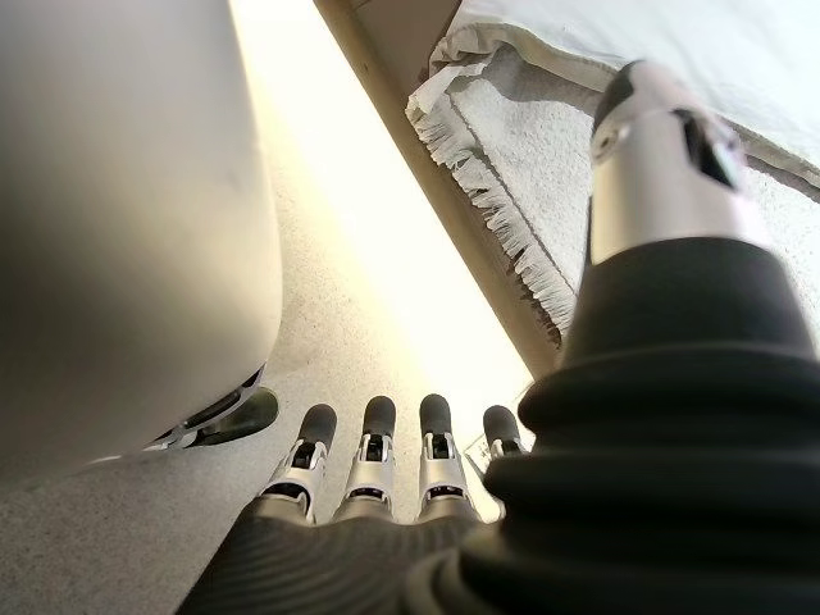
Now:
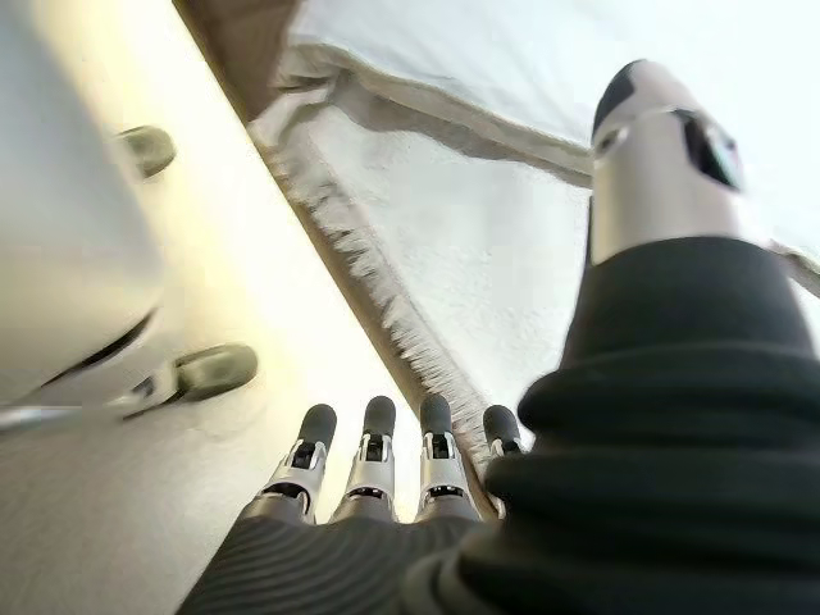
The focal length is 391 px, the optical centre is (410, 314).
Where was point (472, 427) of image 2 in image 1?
hidden
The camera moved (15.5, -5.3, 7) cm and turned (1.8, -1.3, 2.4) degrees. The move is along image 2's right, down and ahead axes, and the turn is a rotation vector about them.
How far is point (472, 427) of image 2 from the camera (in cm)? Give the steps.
Match in image 1: hidden, so can't triangulate
Depth ~ 37.2 cm
